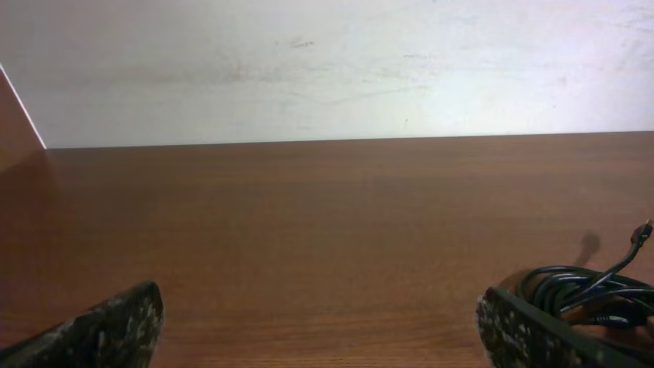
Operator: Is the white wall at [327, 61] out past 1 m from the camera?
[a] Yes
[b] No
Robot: [b]
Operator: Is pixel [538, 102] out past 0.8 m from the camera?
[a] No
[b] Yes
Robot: [a]
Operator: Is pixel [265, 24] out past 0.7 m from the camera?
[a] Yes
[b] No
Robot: [b]
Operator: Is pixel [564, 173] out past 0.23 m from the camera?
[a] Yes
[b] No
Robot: [a]
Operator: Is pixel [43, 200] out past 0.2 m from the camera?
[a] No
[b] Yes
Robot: [b]
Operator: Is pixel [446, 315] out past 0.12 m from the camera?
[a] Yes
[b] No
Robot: [a]
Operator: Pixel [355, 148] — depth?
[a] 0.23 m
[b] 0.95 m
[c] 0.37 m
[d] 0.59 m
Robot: [d]
